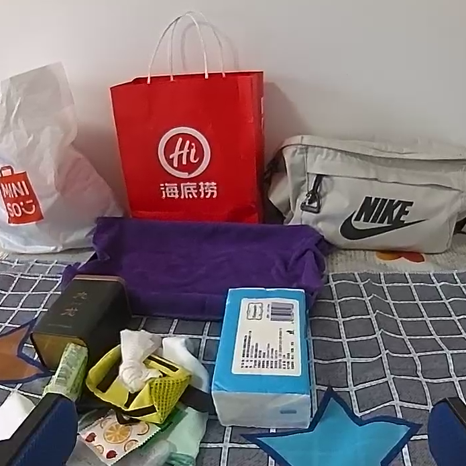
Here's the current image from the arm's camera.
Which lies at a shorter distance from the camera: the blue tissue pack or the purple towel? the blue tissue pack
Does the blue tissue pack fit in 13 centimeters of space side to side? Yes or no? yes
Estimate the distance from the camera to the blue paper star @ (336, 460). No need to be exact. 35 centimeters
